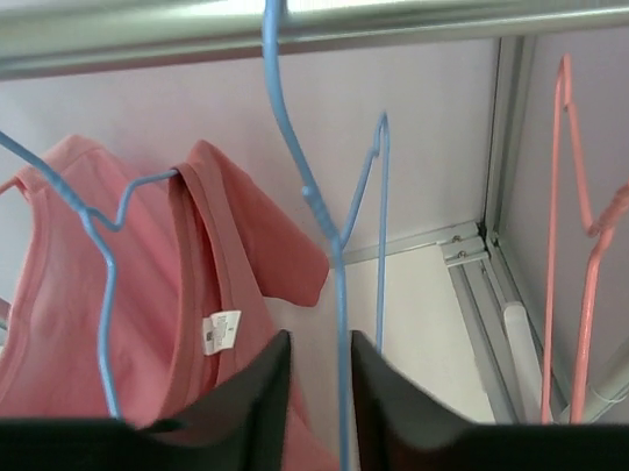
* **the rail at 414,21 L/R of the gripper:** right
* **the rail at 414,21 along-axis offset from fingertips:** 1.4 inches
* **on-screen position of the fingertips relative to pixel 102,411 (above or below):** above
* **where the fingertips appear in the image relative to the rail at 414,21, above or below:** below
